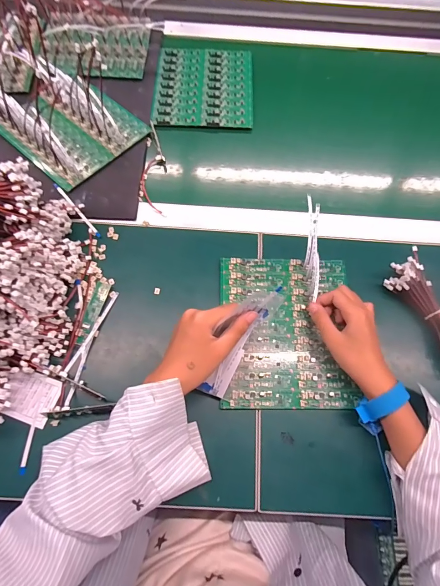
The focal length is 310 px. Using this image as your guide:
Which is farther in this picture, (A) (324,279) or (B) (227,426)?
(A) (324,279)

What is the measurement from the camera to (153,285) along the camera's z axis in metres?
0.43

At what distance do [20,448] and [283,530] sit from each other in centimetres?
35.7

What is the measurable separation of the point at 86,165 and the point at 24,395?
1.110 ft

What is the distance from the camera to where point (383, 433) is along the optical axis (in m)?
0.36

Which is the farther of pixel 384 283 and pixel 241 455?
pixel 384 283

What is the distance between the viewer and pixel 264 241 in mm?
458

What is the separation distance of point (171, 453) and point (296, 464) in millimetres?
146

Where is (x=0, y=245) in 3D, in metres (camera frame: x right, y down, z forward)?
(-0.237, -0.051, 0.339)

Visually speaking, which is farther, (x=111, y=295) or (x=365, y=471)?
(x=111, y=295)

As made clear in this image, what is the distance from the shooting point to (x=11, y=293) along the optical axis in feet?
1.07

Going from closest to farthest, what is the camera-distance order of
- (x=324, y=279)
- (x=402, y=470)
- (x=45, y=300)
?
1. (x=402, y=470)
2. (x=45, y=300)
3. (x=324, y=279)

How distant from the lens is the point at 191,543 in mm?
437

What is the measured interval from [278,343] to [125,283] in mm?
221

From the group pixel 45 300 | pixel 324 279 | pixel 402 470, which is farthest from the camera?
pixel 324 279

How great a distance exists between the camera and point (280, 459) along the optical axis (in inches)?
14.28

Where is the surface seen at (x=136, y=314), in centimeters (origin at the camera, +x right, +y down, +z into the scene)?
(-11.1, 2.8, 42.0)

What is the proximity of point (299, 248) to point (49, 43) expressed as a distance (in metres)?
0.57

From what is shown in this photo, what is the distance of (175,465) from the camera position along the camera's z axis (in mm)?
328

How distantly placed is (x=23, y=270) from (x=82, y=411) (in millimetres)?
176

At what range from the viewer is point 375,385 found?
33.8 cm

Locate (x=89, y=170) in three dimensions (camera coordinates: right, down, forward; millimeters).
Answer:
(-201, -188, 484)

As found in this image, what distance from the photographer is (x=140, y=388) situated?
0.31 meters
